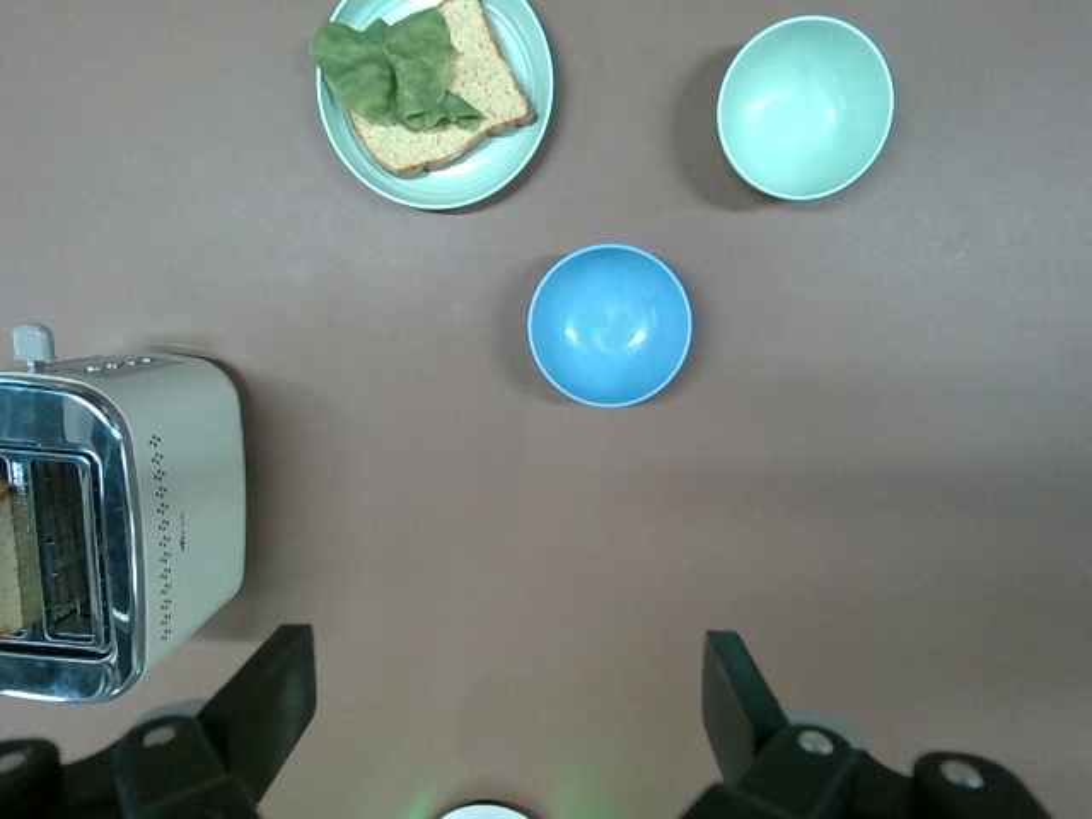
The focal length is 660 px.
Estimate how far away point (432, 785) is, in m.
0.70
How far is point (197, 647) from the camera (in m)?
0.68
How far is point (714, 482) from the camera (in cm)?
62.5
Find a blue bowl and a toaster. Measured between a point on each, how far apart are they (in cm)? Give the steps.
Blue bowl: at (608, 319), depth ≈ 58.5 cm
Toaster: at (123, 470), depth ≈ 46.3 cm
Gap in the image plane ≈ 37.3 cm
Depth gap = 58.5 - 46.3 = 12.2 cm
Distance = sqrt(gap in the image plane^2 + depth gap^2) = sqrt(37.3^2 + 12.2^2) = 39.2 cm
